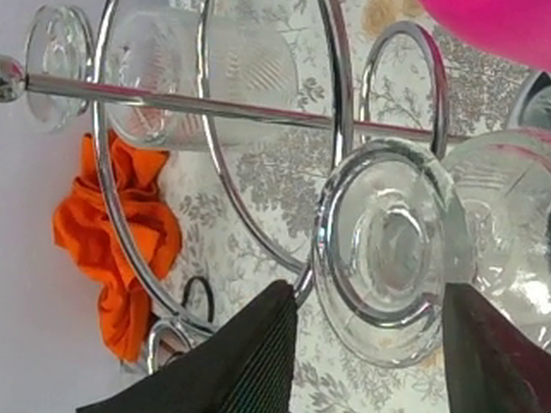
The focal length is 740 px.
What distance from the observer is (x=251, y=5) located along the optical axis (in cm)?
70.3

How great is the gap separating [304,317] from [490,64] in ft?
0.893

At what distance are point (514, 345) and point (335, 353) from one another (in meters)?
0.498

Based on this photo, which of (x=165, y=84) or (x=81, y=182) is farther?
(x=81, y=182)

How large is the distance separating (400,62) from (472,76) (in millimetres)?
73

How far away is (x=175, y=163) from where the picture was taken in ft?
2.726

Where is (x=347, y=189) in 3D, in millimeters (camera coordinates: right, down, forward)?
(19, -5, 193)

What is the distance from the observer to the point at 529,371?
9.0 centimetres

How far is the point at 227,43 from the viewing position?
0.346 metres

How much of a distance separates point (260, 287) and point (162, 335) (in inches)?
8.48

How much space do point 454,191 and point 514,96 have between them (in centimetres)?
28.9

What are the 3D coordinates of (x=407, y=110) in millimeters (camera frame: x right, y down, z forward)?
(95, -68, 520)

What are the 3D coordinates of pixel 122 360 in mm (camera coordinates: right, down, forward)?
(-184, 190, 949)

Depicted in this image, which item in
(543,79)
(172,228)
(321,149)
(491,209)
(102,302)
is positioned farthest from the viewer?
(102,302)

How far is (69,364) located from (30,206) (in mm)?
200

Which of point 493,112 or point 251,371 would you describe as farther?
point 493,112

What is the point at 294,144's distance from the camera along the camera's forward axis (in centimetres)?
64.1

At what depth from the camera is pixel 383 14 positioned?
21.39 inches

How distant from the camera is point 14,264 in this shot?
0.872 m

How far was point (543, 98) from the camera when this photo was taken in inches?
15.94

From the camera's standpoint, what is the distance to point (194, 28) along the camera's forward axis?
337mm

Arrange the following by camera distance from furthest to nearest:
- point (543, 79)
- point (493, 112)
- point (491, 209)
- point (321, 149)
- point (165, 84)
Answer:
point (321, 149), point (493, 112), point (543, 79), point (165, 84), point (491, 209)

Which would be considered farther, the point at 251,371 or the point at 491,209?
the point at 491,209
